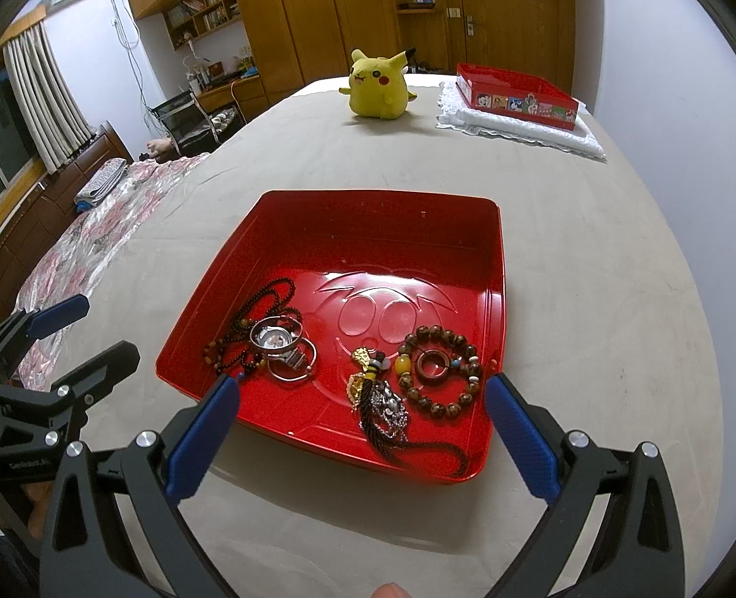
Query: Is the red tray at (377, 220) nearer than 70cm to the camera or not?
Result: Yes.
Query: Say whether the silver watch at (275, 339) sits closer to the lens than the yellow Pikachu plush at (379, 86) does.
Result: Yes.
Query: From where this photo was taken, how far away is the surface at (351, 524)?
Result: 16.9cm.
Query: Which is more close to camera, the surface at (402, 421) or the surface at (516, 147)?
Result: The surface at (402, 421).
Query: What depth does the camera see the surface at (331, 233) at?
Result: 33.2cm.
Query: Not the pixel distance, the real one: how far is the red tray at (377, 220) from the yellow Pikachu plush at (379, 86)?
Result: 36.5cm.
